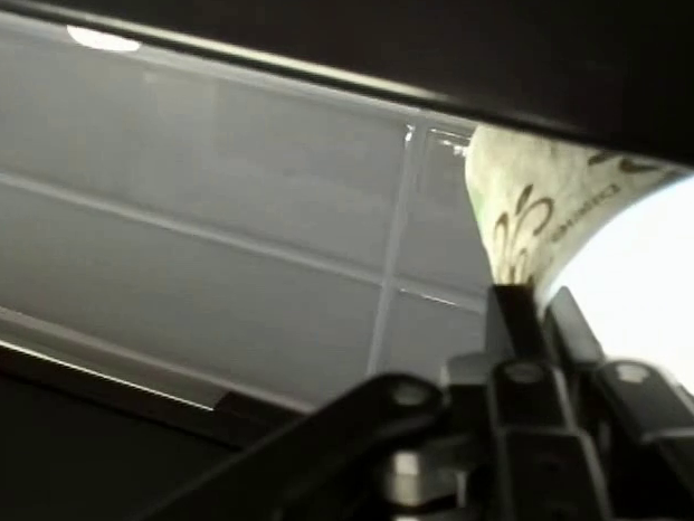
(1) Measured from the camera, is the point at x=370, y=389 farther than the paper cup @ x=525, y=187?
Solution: no
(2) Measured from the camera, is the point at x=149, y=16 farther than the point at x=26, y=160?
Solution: no
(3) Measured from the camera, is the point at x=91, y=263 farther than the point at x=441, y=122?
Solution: yes
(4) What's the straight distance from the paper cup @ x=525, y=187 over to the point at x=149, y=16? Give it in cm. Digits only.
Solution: 9.4
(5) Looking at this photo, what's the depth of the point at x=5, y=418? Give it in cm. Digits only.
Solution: 53.0
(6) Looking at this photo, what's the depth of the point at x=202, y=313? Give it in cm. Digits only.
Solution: 57.3
